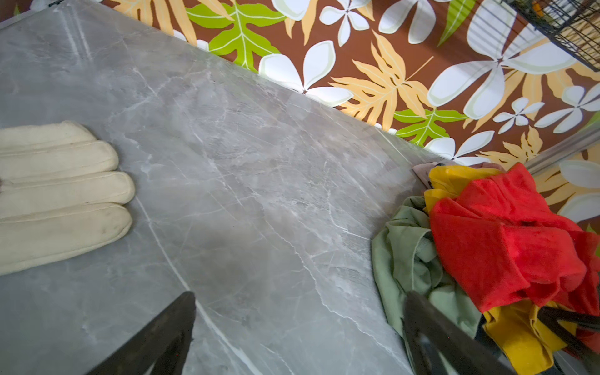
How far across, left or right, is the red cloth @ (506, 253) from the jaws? right: 216 millimeters
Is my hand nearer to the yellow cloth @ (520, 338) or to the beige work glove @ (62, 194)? the beige work glove
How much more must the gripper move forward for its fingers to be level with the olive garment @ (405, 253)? 144 millimeters
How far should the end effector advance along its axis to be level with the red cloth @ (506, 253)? 100 millimeters
